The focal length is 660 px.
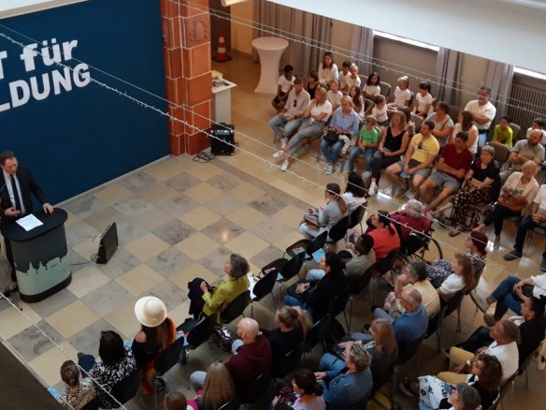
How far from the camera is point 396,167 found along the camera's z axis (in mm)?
7970

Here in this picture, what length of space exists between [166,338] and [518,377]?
2.98 m

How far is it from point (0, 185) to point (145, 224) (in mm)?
1872

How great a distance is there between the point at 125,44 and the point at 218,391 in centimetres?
481

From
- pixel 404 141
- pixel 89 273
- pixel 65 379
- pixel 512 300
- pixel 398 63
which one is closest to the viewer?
pixel 65 379

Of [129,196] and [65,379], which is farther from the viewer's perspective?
[129,196]

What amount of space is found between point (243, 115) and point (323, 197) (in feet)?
8.57

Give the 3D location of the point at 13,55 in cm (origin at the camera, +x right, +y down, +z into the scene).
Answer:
(-266, -153, 676)

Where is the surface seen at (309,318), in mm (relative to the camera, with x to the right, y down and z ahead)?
(289, 890, 5185)

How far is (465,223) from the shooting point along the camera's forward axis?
754cm

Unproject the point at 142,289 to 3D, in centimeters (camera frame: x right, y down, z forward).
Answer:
(-129, 84, 653)

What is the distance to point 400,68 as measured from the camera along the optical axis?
1034 cm

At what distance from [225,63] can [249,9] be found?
41.2 inches

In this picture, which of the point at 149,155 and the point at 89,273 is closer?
the point at 89,273

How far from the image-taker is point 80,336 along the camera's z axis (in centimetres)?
593

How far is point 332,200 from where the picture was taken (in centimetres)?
664

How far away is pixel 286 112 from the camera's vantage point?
920 cm

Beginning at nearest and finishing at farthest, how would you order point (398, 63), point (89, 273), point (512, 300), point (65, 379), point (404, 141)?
point (65, 379), point (512, 300), point (89, 273), point (404, 141), point (398, 63)

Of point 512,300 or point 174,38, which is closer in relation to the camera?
point 512,300

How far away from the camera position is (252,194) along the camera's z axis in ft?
26.8

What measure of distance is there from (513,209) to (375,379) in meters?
3.16

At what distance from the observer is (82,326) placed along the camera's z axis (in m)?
6.05

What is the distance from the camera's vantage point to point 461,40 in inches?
191
